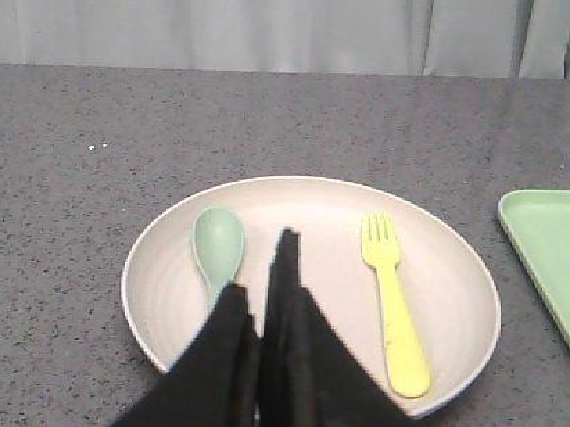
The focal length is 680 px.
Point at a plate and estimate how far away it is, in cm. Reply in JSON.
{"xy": [448, 286], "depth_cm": 43.5}
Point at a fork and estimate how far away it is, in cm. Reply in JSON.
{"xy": [380, 251], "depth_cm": 46.1}
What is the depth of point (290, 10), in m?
0.718
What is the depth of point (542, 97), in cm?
72.4
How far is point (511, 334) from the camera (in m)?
0.420
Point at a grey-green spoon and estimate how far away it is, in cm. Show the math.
Location: (218, 230)
Edge pixels: (194, 259), (243, 254)
Span in pixels = √((243 − 194)² + (259 − 254)²) = 49 px
True span ≈ 3.2 cm
Distance from the camera = focal length × true span ÷ span in pixels = 680 × 3.2 ÷ 49 = 44.4 cm
